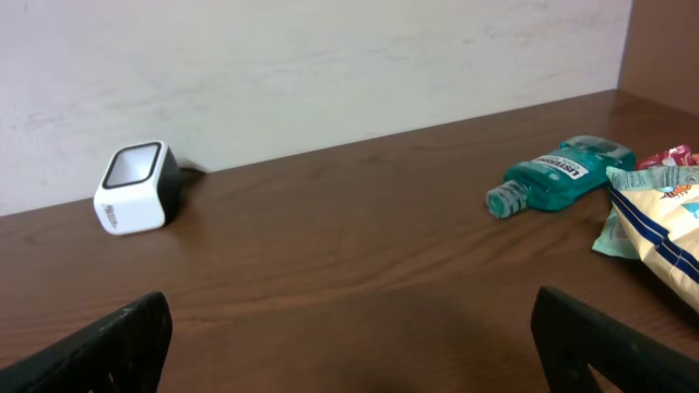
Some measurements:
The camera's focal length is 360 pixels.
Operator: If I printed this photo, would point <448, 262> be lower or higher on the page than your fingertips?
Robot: higher
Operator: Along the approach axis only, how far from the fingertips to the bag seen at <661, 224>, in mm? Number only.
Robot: 137
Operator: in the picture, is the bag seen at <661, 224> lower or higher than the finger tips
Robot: higher
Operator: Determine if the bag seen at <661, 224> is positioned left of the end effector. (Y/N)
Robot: N
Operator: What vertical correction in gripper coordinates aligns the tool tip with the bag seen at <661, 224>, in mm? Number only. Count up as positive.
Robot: -45
